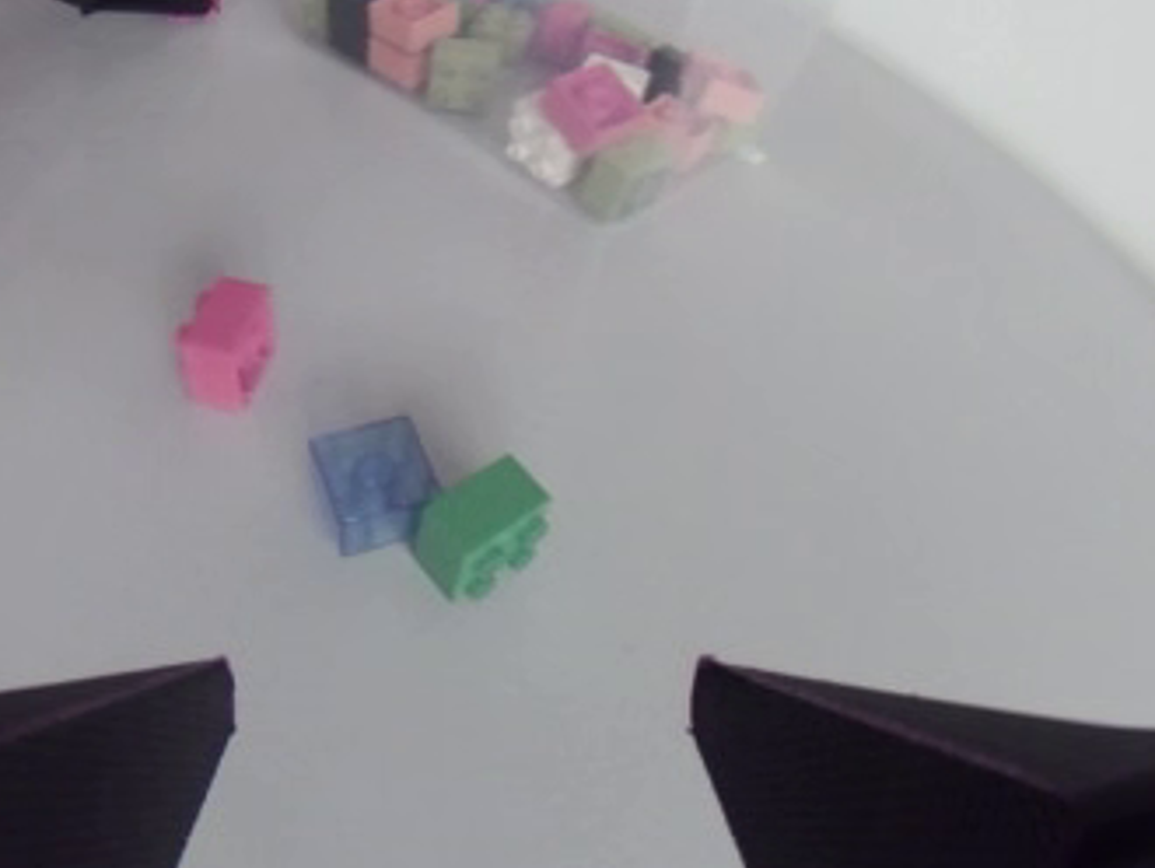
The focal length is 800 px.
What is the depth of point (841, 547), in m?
0.265
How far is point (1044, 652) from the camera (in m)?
0.254
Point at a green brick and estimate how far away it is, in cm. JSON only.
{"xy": [624, 180], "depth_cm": 30.9}
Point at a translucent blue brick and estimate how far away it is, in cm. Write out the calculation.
Location: (376, 474)
Endpoints: (362, 428), (394, 539)
Size in pixels = √((394 - 362)² + (539 - 428)²) = 116 px
Actual size ≈ 3.4 cm
Distance = focal length × actual size / size in pixels = 800 × 3.4 / 116 = 23.4 cm
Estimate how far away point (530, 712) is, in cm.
22.0
